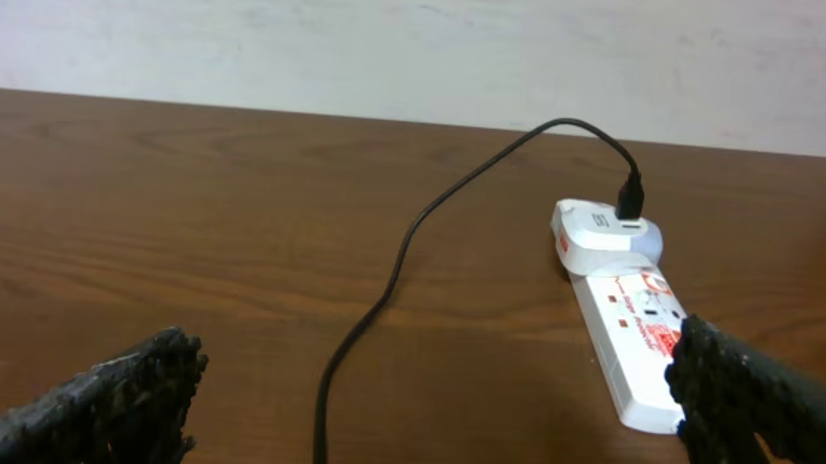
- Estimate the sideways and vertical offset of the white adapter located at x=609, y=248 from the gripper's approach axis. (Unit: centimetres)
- Move the gripper 12.5 centimetres right and 9.6 centimetres down.
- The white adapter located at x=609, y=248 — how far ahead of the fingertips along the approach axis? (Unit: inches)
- 8.2 inches in the pointing direction.
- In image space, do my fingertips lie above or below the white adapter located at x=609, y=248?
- The fingertips appear below the white adapter located at x=609, y=248 in the picture.
